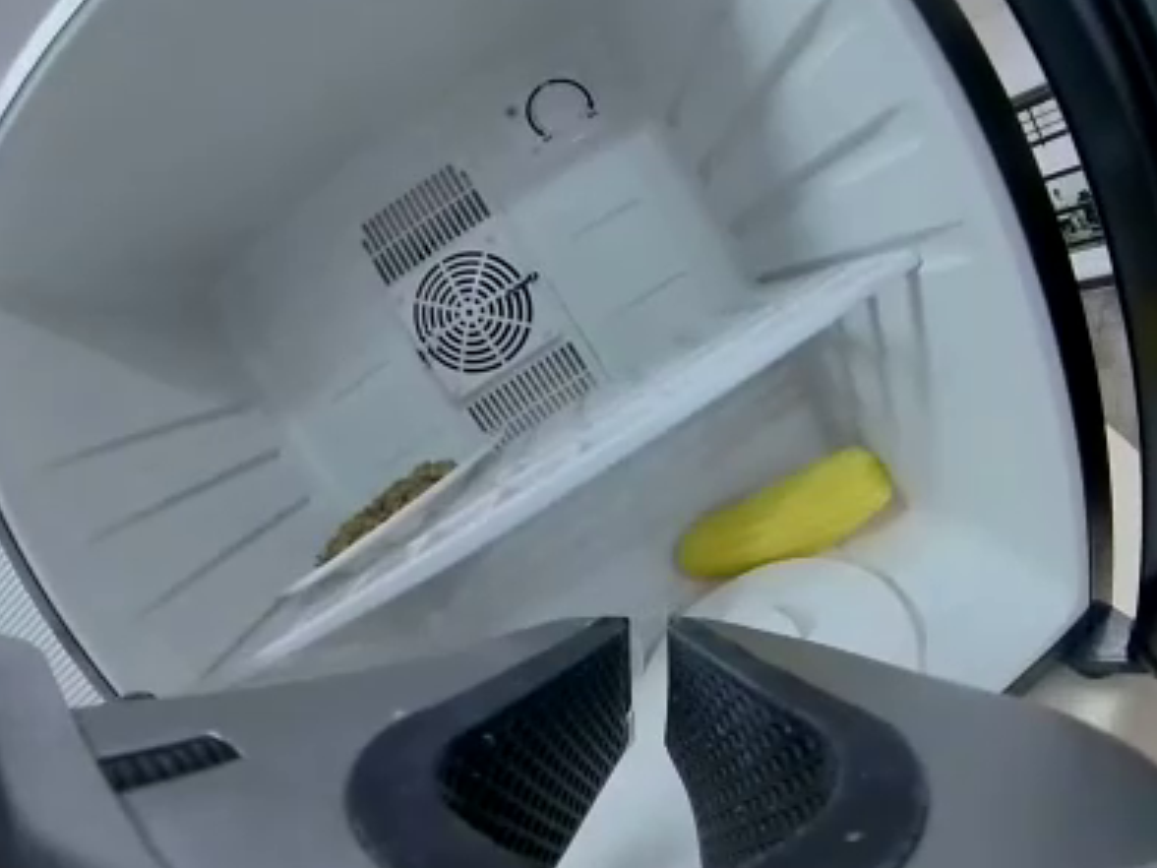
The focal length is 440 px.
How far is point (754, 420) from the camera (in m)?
0.32
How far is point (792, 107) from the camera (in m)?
0.15
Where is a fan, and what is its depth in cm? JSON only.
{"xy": [470, 302], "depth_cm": 27.7}
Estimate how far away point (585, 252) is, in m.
0.29
